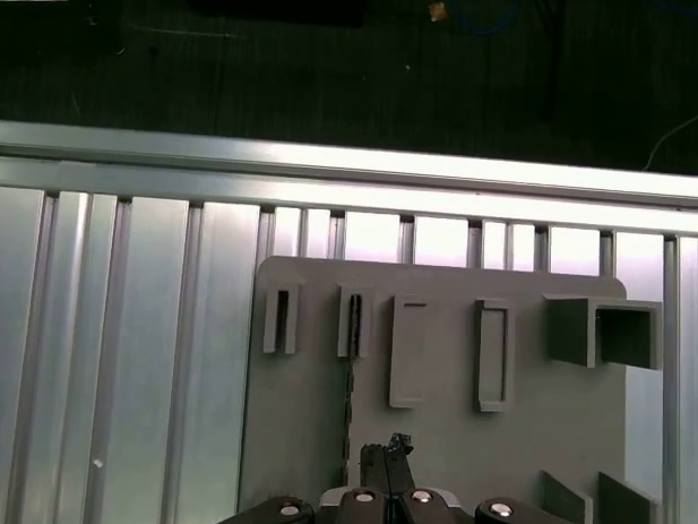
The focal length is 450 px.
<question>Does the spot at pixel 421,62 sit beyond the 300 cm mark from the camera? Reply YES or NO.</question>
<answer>NO</answer>
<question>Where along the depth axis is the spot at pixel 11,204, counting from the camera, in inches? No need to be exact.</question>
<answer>10 in</answer>
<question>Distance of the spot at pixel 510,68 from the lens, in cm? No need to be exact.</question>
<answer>113 cm</answer>
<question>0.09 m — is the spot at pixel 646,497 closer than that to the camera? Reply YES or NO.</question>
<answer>NO</answer>
